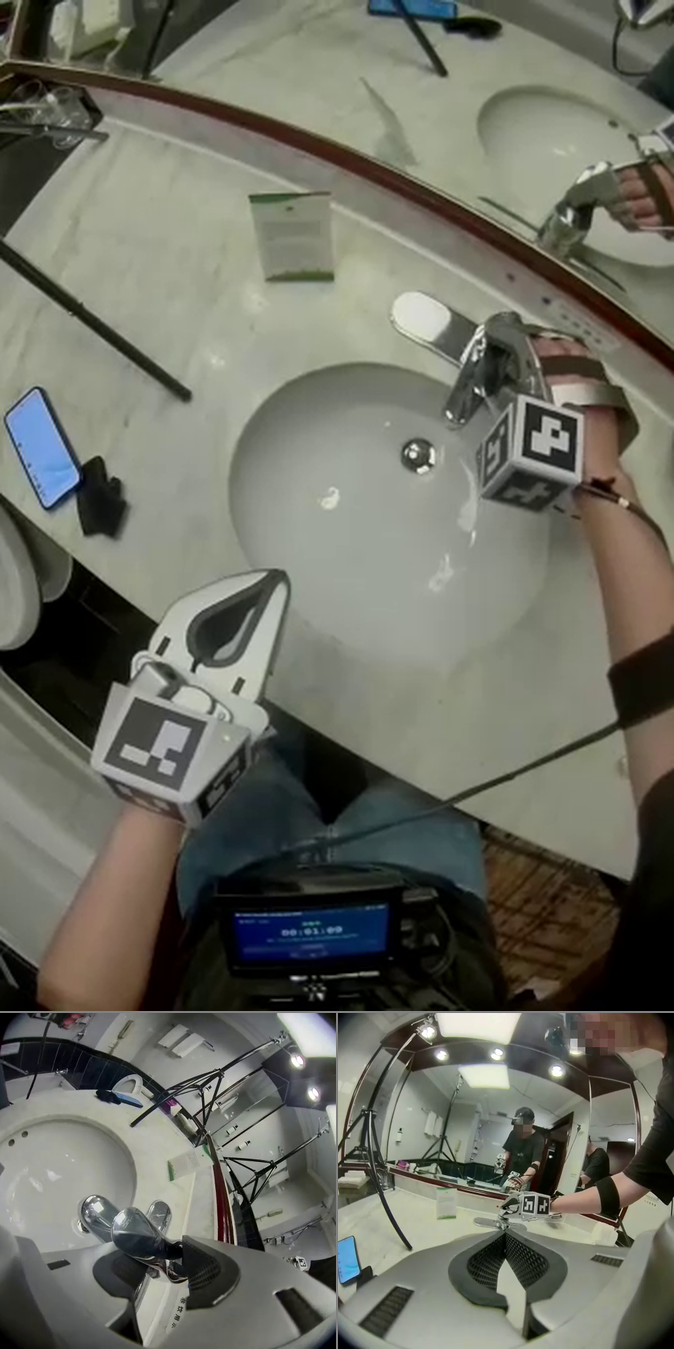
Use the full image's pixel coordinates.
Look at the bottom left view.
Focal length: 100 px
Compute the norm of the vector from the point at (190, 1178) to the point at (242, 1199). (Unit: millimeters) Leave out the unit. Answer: 1349
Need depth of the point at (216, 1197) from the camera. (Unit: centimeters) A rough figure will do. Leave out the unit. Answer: 26
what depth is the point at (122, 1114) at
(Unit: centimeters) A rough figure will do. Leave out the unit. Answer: 33
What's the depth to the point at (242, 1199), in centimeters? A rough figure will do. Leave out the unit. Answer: 127
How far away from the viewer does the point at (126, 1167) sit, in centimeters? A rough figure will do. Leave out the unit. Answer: 26
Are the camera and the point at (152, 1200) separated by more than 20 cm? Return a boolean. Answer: True
